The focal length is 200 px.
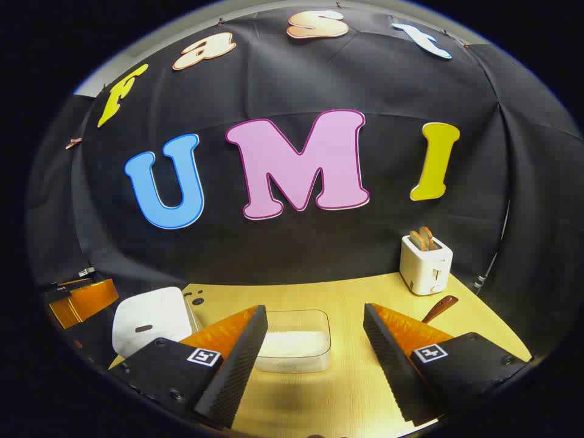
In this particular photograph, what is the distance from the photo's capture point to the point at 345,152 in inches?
18.29

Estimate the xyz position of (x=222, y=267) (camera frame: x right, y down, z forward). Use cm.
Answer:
(-25.7, 19.7, 66.7)

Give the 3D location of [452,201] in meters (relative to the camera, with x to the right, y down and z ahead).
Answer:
(0.590, -0.079, 0.542)

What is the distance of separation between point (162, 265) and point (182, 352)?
760mm

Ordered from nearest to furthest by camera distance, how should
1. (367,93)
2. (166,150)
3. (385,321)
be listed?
1. (385,321)
2. (367,93)
3. (166,150)

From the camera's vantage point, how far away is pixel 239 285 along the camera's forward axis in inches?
29.09

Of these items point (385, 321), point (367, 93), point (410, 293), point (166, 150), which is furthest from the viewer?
point (410, 293)

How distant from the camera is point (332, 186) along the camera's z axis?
0.510 meters

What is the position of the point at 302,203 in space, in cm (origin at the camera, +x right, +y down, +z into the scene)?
(2.9, -4.8, 53.2)

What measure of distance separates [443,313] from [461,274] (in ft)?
1.291

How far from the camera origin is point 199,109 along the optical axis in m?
0.406

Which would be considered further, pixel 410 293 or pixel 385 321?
pixel 410 293

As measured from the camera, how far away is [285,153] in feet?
1.522

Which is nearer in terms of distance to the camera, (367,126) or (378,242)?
(367,126)

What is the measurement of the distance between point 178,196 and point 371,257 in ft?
2.217

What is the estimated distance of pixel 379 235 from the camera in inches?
23.81

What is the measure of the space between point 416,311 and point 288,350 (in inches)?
15.32

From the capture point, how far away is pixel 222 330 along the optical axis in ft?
0.343

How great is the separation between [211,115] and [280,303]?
682mm

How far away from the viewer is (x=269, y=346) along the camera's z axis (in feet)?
1.304

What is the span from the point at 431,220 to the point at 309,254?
1.550 ft

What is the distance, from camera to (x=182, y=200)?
1.681 ft
